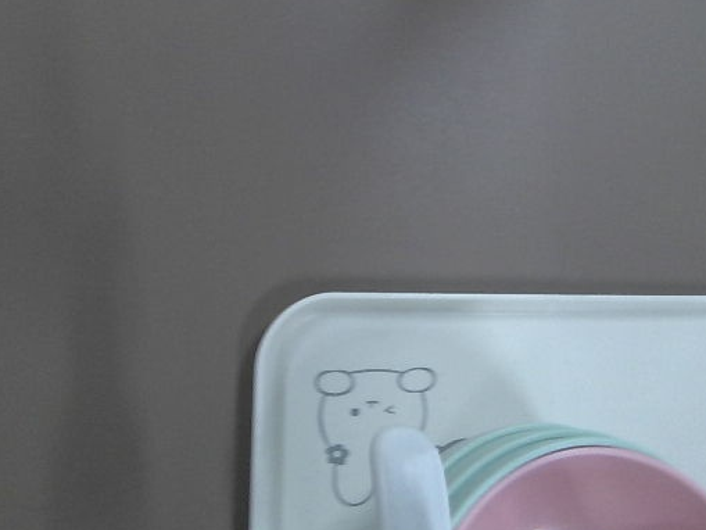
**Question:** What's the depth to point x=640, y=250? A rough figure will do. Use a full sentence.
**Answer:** From where the picture was taken, point x=640, y=250 is about 14 inches away.

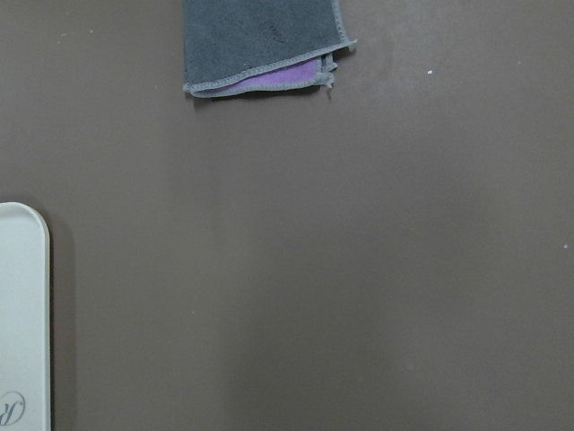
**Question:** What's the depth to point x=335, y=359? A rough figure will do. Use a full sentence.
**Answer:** From where the picture was taken, point x=335, y=359 is about 12 inches away.

